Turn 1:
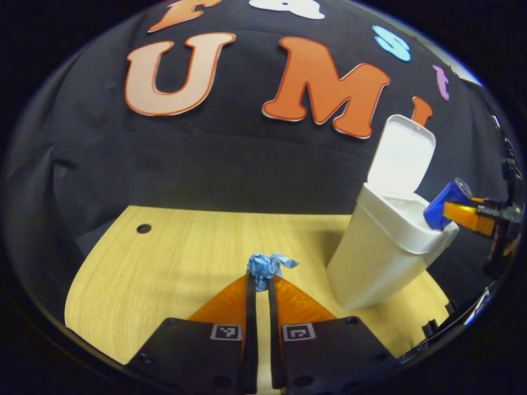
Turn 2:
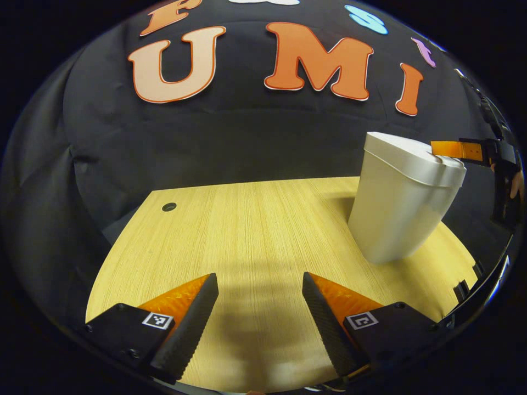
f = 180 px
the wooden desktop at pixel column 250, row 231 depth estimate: 41.9cm
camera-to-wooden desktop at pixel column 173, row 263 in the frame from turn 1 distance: 32.4cm
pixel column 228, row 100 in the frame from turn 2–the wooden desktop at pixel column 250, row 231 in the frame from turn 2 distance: 39.4cm
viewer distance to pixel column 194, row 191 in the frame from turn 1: 45.1cm
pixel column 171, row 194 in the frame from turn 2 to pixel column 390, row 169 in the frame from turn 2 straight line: 62.3cm
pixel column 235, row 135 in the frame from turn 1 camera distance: 37.6cm
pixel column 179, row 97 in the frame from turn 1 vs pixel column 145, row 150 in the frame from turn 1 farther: pixel column 145, row 150 in the frame from turn 1
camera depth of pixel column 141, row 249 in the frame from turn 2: 34.8cm
